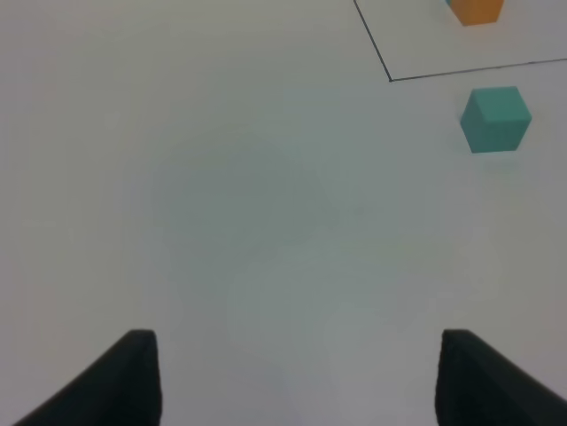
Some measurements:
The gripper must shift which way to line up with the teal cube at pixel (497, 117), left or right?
right
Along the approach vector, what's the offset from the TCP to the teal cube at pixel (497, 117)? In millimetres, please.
353
